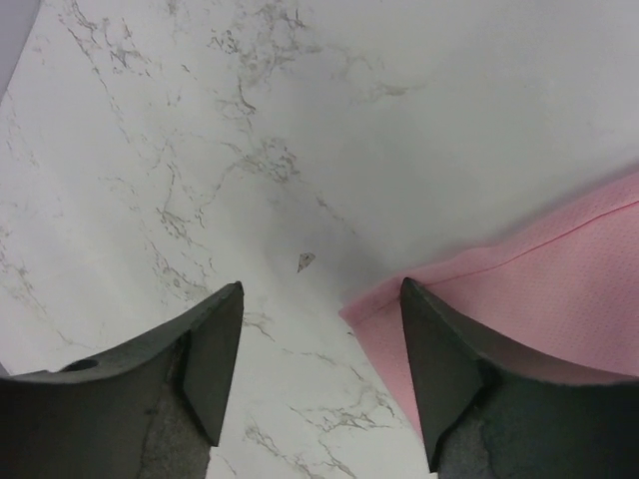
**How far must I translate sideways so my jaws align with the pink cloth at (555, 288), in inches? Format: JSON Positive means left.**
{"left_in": -3.1}

